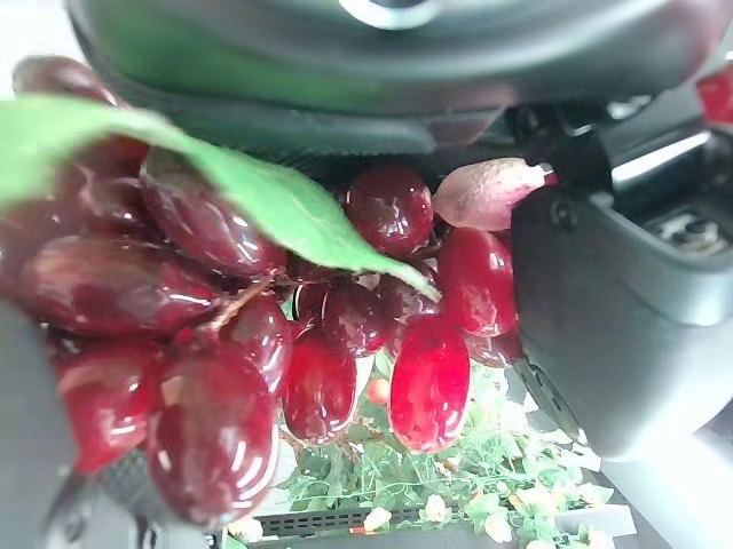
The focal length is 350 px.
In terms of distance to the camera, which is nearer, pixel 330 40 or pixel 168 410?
pixel 330 40

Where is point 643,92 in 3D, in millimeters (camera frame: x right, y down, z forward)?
(38, -29, 50)

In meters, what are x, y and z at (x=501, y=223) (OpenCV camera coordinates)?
(0.029, -0.016, 0.085)

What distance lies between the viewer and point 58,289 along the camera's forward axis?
0.065 metres

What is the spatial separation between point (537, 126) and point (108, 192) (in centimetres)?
8.4

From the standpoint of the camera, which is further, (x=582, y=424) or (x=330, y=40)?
(x=582, y=424)

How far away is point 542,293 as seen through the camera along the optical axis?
73 millimetres

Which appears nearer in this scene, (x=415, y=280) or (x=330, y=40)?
(x=330, y=40)

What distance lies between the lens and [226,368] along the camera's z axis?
2.73 inches

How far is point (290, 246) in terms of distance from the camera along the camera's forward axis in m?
0.069

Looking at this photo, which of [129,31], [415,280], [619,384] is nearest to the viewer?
[129,31]

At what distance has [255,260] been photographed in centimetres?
7.6

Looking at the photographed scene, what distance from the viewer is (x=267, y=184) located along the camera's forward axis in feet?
0.225

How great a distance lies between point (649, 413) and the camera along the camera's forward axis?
0.201ft

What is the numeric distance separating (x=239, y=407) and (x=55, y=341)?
0.039 metres

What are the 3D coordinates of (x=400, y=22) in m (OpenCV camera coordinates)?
(0.002, -0.031, 0.040)

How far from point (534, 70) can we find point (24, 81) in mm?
103

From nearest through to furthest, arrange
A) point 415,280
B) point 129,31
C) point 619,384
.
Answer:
point 129,31 < point 619,384 < point 415,280

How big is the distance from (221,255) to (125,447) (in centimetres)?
4.1

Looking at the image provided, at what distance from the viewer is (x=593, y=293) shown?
6.1 centimetres

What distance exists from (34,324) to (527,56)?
0.095m

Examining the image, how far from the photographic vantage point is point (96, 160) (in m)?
0.066

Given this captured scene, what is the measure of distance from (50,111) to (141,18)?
0.033 m
